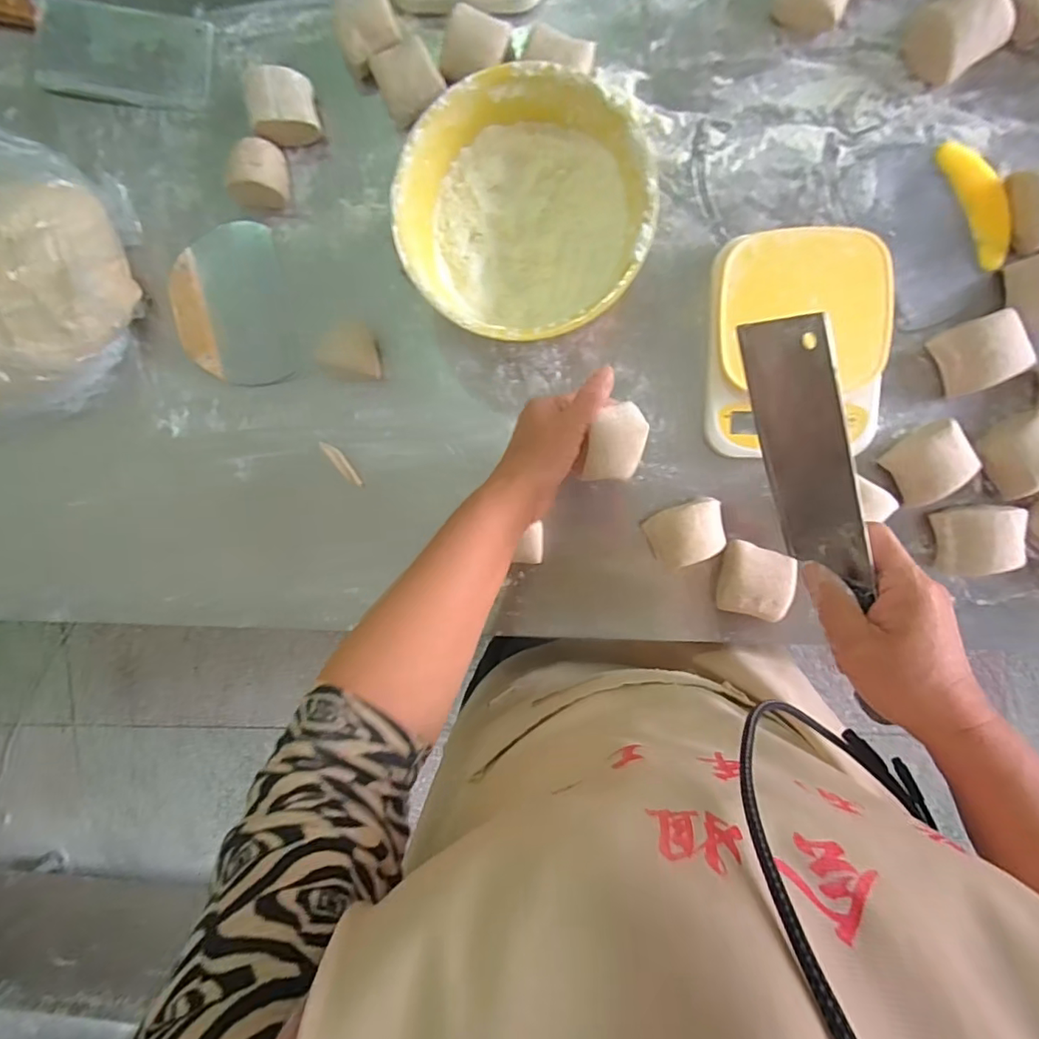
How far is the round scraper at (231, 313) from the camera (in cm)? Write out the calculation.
Opposite edges: (237, 220), (237, 385)
Physical size: about 16.6 cm
Apparent size = 385 - 220 = 165 px
Focal length: about 540 px
Depth = focal length * physical size / apparent size = 540 * 16.6 / 165 = 54.3 cm
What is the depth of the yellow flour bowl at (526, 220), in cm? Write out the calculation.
Opposite edges: (524, 61), (524, 342)
Physical size: about 24.5 cm
Apparent size = 342 - 61 = 281 px
Depth = focal length * physical size / apparent size = 540 * 24.5 / 281 = 47.1 cm
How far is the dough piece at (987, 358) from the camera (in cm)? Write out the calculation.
Opposite edges: (938, 371), (1028, 335)
Physical size: about 8.6 cm
Apparent size = sqrt((1028 - 938)^2 + (371 - 335)^2) = 97 px
Depth = focal length * physical size / apparent size = 540 * 8.6 / 97 = 47.9 cm
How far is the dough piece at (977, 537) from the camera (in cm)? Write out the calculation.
Opposite edges: (927, 521), (1027, 521)
Physical size: about 9.1 cm
Apparent size = 1027 - 927 = 100 px
Depth = focal length * physical size / apparent size = 540 * 9.1 / 100 = 49.1 cm
